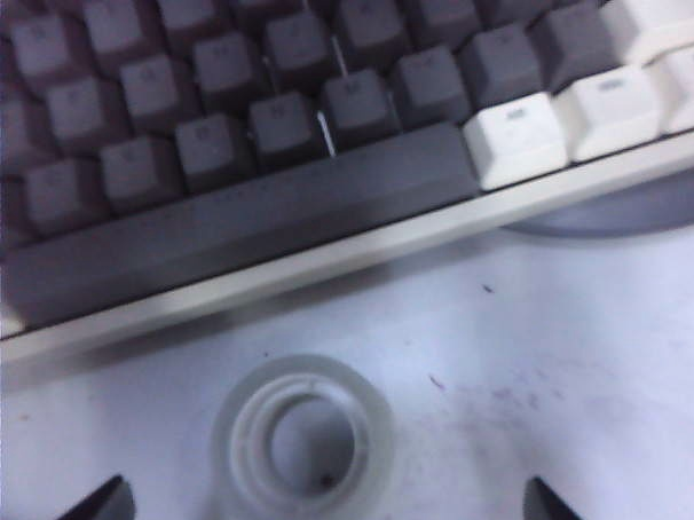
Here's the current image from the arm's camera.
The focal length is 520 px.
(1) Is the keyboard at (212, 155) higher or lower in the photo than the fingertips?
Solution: The keyboard at (212, 155) is higher in the photo.
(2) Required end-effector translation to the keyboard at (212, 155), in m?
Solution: Relative to the gripper's fingertips, the keyboard at (212, 155) is positioned 0.030 m to the left, 0.044 m up and 0.058 m forward.
